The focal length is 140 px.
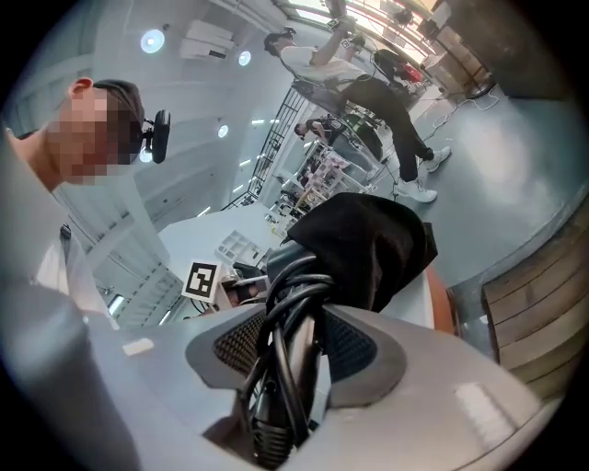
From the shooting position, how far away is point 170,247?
3.07 metres

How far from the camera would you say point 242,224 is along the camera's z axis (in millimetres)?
4907

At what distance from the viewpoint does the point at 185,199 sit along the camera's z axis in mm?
5863

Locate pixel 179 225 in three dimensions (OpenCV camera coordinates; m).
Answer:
(-3.564, -0.290, 3.647)

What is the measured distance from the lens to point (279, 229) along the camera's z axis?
5.30 m

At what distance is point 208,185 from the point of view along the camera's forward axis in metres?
6.81

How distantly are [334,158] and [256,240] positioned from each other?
3.87 m

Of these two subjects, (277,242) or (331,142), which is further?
(277,242)

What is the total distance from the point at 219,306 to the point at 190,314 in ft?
19.24

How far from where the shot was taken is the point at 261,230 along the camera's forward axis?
5.18m

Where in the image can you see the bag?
(369, 239)

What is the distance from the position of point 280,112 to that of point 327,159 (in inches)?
220.92

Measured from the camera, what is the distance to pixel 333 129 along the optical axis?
5.450 ft

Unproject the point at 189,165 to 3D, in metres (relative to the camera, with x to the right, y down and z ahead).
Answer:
(-4.612, -3.093, 4.907)

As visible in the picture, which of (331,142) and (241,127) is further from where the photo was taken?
(241,127)

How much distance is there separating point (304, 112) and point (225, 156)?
4562mm

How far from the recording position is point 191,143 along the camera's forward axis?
169.70 inches

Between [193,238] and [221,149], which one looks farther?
[221,149]
